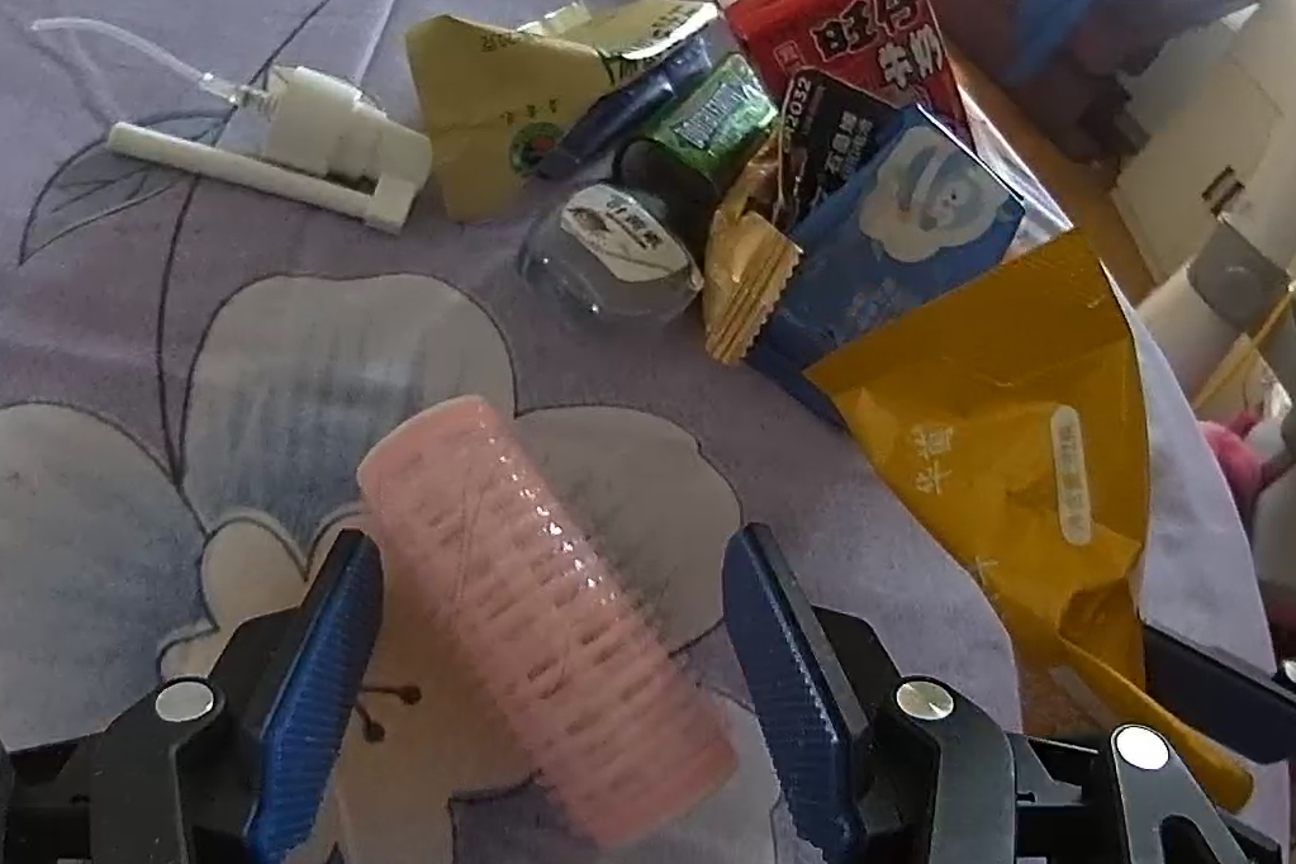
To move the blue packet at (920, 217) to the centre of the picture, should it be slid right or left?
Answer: left
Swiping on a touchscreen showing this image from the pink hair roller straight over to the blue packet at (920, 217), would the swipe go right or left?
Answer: right
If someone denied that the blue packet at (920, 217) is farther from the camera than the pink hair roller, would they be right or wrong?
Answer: wrong
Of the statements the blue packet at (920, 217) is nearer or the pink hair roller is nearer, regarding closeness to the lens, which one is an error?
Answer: the blue packet is nearer
